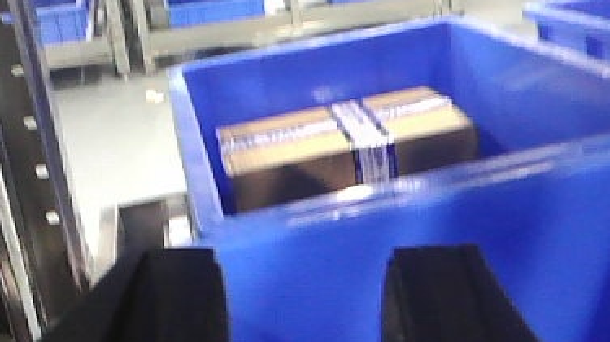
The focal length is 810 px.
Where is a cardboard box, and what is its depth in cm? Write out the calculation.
Location: (308, 152)
Edge pixels: (226, 170), (469, 119)
Apparent size = sqrt((469 - 226)^2 + (170 - 119)^2) = 248 px
Physical size: about 24.0 cm
Depth = focal length * physical size / apparent size = 810 * 24.0 / 248 = 78.4 cm
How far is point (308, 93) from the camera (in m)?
0.91
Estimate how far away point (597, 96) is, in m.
0.63
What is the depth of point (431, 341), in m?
0.09
